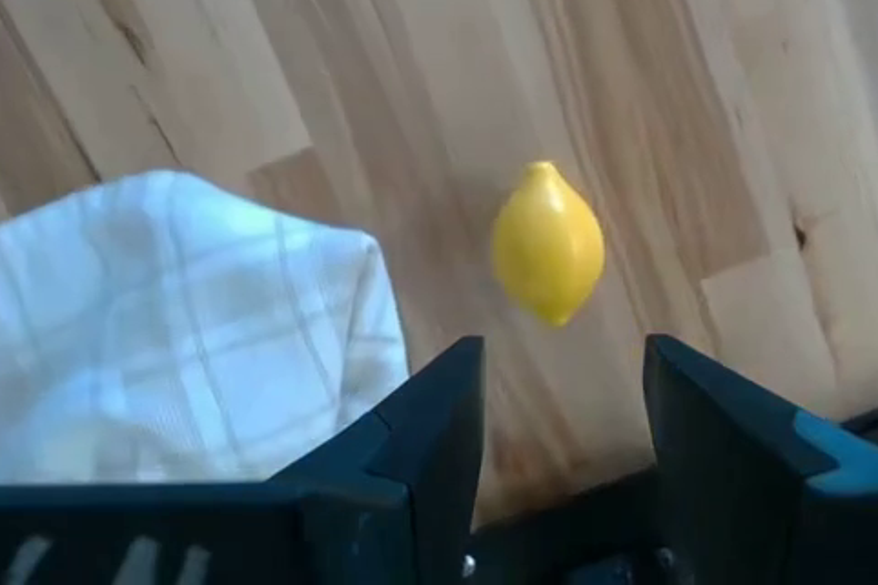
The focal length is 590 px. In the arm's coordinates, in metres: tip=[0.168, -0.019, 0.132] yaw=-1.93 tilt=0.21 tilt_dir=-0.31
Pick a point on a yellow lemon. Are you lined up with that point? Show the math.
Yellow lemon: pixel (547, 232)
Where the gripper would land: (542, 267)
Gap right in the image ~ 0.002 m
Gap up in the image ~ 0.012 m
Image right, in the arm's axes = (cos(yaw), sin(yaw)) = (cos(-1.93), sin(-1.93)) = (-0.352, -0.936)
Image up, in the arm's axes = (-sin(yaw), cos(yaw)) = (0.936, -0.352)
Move = gap right * image right + gap up * image up = 0.002 * (-0.352, -0.936) + 0.012 * (0.936, -0.352) = (0.011, -0.006) m
New position = tip + move = (0.168, -0.019) + (0.011, -0.006) = (0.179, -0.025) m
Distance to move = sqrt(0.011**2 + (-0.006)**2) = 0.013 m
Lined up (within 0.02 m)? 0.013 < 0.02, so yes
